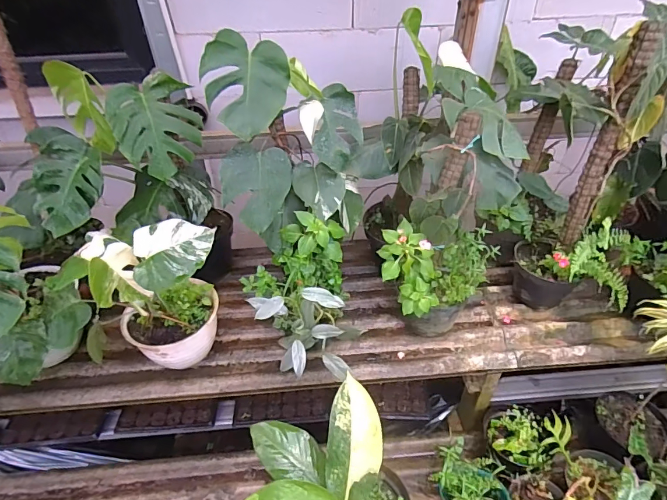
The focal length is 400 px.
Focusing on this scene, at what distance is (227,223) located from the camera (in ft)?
4.024

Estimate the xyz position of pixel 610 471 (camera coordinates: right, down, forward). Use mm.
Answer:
(645, 516, 937)

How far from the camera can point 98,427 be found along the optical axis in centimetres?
114.1

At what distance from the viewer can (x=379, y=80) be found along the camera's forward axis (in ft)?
4.847

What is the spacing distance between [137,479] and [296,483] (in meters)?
0.611

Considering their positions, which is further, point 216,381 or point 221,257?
point 221,257

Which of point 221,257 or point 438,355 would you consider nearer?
point 438,355

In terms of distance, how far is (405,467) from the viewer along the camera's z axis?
42.99 inches

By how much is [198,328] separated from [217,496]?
18.37 inches

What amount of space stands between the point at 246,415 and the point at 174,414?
215mm

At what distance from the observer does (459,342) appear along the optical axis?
40.11 inches

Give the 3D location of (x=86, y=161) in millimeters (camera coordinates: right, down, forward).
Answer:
(-576, -208, 938)

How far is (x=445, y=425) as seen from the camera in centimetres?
121.5

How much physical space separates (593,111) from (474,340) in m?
0.582

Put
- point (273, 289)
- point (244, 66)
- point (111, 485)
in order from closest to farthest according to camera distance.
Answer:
point (244, 66) < point (273, 289) < point (111, 485)

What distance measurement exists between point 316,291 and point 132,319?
0.440 meters

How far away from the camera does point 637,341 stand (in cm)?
100.6

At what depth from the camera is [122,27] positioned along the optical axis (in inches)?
53.05

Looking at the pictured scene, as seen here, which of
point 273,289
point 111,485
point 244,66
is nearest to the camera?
point 244,66

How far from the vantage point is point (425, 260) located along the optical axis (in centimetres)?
88.0

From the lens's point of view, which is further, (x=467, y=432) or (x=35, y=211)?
(x=467, y=432)

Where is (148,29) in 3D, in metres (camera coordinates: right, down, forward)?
(-0.623, -0.745, 1.357)

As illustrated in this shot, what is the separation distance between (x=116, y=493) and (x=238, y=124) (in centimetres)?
100.1
